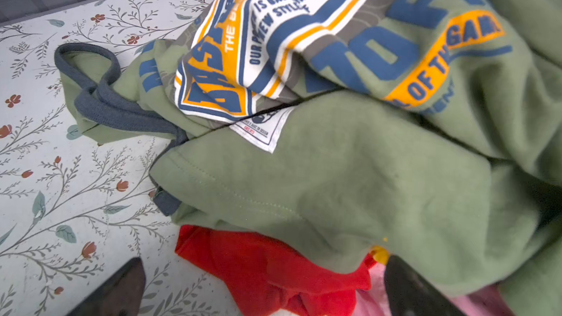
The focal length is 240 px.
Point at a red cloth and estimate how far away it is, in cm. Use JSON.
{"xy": [271, 279], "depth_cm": 15.3}
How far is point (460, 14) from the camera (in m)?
0.09
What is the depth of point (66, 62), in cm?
26.0
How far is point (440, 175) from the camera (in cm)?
10.7
